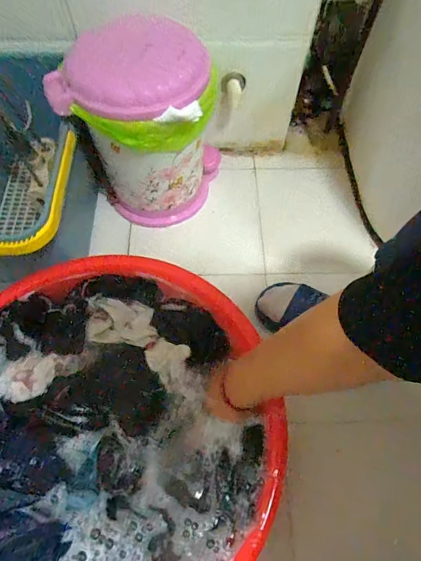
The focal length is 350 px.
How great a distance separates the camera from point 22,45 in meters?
0.710

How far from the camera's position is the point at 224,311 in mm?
562

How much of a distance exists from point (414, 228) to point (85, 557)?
49.8cm

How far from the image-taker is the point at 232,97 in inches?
31.98

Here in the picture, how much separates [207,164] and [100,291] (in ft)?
1.431

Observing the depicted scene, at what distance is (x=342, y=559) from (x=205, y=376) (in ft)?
1.219

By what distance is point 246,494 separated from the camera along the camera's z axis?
43.8 centimetres

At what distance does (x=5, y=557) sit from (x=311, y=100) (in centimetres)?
103.1

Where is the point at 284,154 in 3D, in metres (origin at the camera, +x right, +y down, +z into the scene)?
(0.193, -0.328, 0.922)

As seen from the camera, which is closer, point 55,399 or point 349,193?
point 55,399

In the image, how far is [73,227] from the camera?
844mm

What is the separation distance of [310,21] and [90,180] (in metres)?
0.542

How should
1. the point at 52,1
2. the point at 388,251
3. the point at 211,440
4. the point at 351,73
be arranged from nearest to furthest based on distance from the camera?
the point at 388,251 < the point at 211,440 < the point at 52,1 < the point at 351,73

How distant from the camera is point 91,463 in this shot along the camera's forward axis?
1.522ft

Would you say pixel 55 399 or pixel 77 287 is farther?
pixel 77 287

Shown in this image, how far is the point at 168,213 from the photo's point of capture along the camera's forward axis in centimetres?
80.5

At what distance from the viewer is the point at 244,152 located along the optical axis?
0.916 m

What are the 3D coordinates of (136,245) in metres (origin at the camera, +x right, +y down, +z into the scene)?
(-0.187, -0.090, 0.900)

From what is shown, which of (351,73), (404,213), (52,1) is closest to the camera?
(52,1)

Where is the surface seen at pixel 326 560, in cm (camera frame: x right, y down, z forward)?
(18.4, 44.2, 56.0)

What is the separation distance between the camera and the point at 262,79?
799mm

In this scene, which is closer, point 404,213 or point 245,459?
point 245,459

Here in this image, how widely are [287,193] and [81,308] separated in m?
0.556
